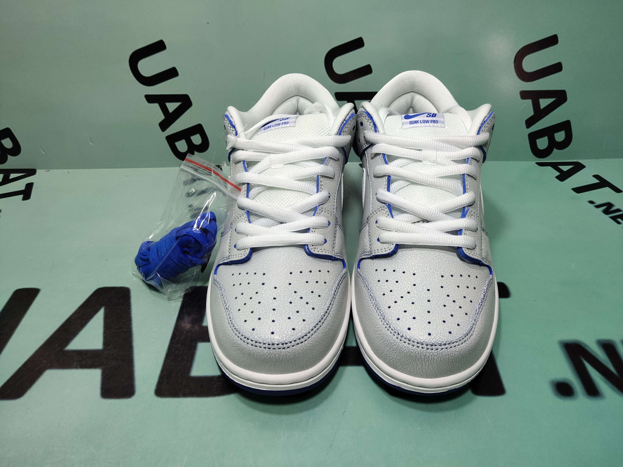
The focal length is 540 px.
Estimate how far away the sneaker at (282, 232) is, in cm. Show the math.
Opposite edges: (286, 75), (276, 393)
Actual size parallel to the image plane ≈ 25.1 cm
Apparent size = sqrt((286 - 276)^2 + (393 - 75)^2) = 318 px
Depth = focal length * actual size / apparent size = 540 * 25.1 / 318 = 42.6 cm
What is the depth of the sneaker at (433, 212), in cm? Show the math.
Opposite edges: (425, 72), (425, 393)
Actual size parallel to the image plane ≈ 25.1 cm
Apparent size = 393 - 72 = 321 px
Depth = focal length * actual size / apparent size = 540 * 25.1 / 321 = 42.2 cm
